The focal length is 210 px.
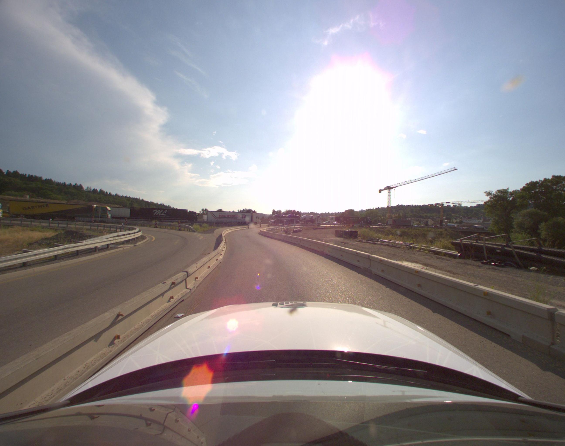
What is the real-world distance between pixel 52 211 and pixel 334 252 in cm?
6815

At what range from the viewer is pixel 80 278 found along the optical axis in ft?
20.1

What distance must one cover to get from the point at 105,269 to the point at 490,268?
15.5 meters

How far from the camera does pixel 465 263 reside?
10.6 m

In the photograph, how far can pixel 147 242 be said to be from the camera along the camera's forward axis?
17800mm

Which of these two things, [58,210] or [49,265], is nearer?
[49,265]

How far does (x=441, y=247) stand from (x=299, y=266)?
14604mm

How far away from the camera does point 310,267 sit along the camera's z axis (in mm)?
7143

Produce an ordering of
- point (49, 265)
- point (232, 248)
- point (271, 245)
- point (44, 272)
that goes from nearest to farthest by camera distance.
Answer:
point (44, 272)
point (49, 265)
point (232, 248)
point (271, 245)

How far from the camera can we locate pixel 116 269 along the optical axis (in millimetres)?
7381

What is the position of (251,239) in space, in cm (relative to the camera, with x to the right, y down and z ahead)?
(-334, 160, 1986)

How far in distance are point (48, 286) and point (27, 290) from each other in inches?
13.0

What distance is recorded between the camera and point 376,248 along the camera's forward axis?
16578mm

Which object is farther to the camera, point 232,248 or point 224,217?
point 224,217

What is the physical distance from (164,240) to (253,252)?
12175 mm

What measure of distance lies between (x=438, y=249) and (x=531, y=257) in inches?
250

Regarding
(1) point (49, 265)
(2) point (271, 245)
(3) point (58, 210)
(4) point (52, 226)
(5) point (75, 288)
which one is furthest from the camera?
(3) point (58, 210)

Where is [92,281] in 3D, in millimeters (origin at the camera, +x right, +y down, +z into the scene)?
(-5335, 1621, 5807)

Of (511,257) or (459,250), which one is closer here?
(511,257)

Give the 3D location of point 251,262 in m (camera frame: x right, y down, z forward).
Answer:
(-1.37, 1.55, 8.25)

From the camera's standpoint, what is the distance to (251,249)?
12.0m

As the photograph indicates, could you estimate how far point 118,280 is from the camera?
19.3 ft

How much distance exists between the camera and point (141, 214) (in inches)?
2199
